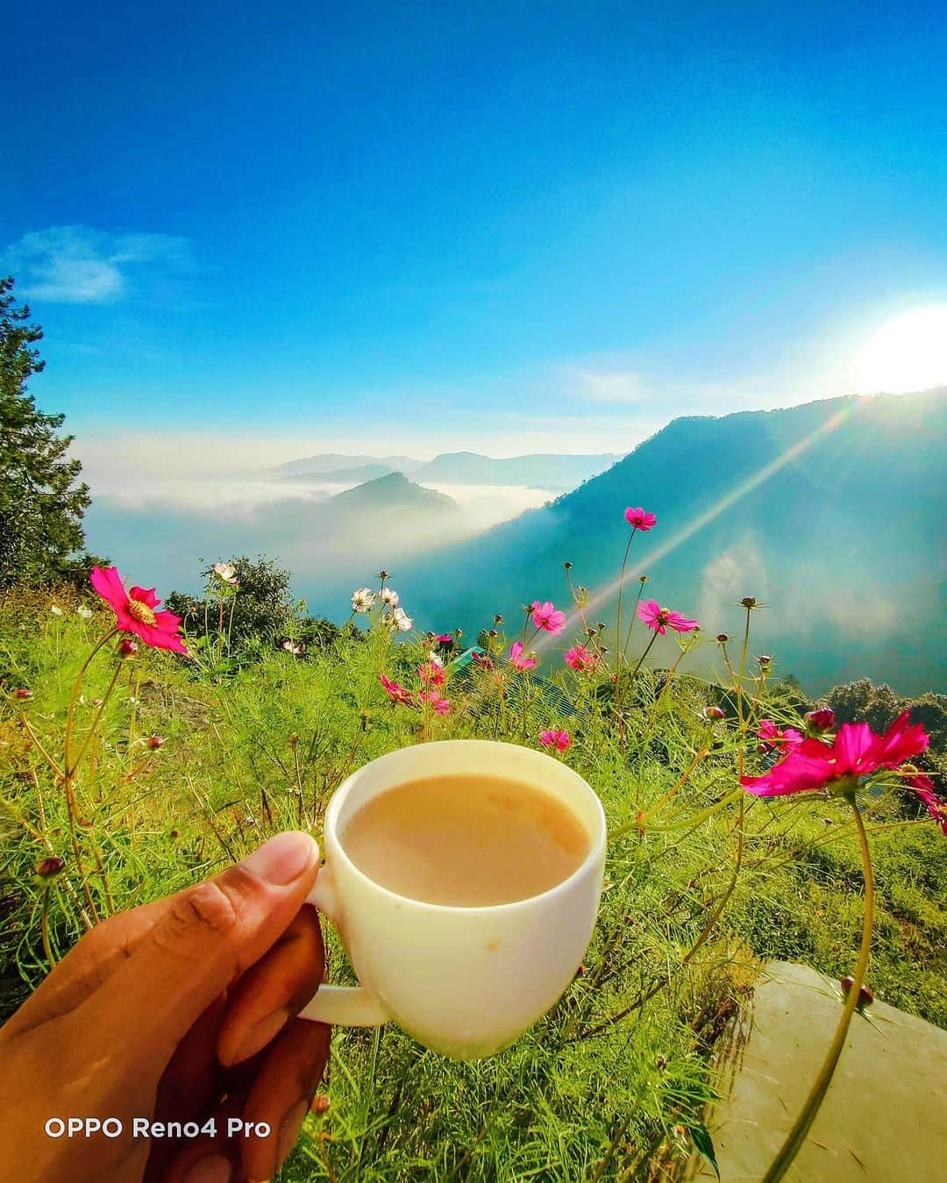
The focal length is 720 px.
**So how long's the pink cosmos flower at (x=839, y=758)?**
Roughly 60 mm

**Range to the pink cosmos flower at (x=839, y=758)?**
Roughly 227 mm

